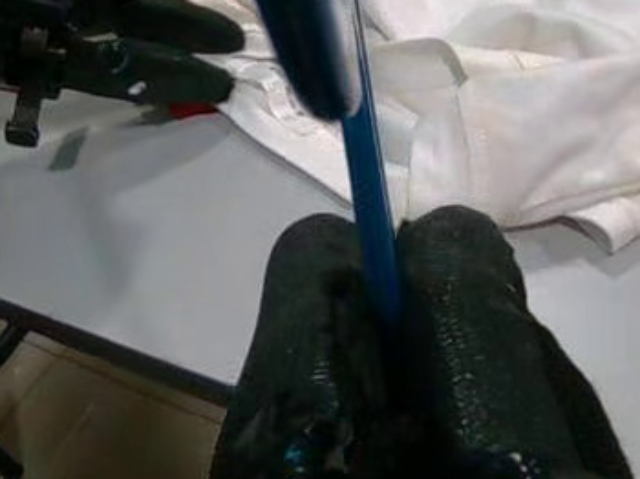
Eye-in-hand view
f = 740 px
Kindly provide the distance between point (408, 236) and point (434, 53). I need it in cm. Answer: 19.4 cm
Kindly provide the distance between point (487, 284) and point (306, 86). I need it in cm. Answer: 2.8 cm
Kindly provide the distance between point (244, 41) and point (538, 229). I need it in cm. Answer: 18.4 cm
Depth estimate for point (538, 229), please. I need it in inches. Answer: 8.8 in
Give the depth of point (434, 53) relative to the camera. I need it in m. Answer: 0.264 m
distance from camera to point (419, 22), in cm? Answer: 28.5 cm
